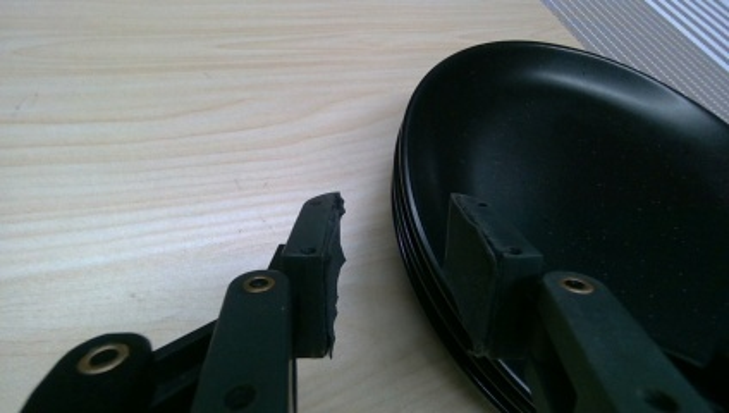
From where the picture was taken, pixel (x=141, y=293) is about 146 mm away.
Between pixel (x=647, y=140) and pixel (x=205, y=210), the one more in the foreground is pixel (x=205, y=210).
In this image, the depth of pixel (x=236, y=126) is roughly 199 mm.
Measured point to point, pixel (x=205, y=210) and pixel (x=236, y=126) are 53 mm apart.
Pixel (x=348, y=179) appears at a camera distance of 196 mm.
